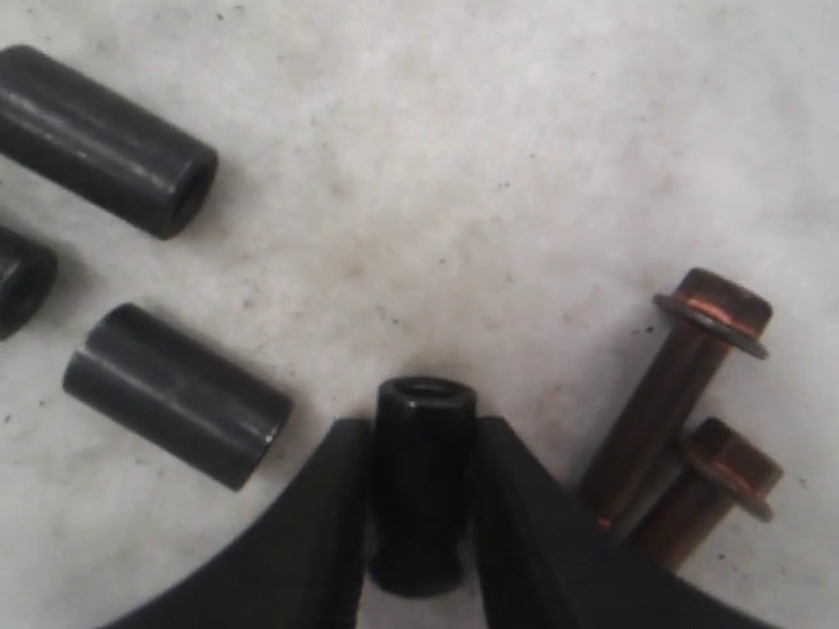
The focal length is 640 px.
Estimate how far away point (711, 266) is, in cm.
12.2
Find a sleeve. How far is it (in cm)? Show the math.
Pixel: (420, 505)
Edge pixels: (408, 597), (430, 378)
Apparent size = √((430 - 408)² + (597 - 378)²) = 220 px
Real size ≈ 3.6 cm
Distance from the camera = focal length × real size / apparent size = 640 × 3.6 / 220 = 10.5 cm
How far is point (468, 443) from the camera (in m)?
0.108
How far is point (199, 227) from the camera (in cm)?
11.5
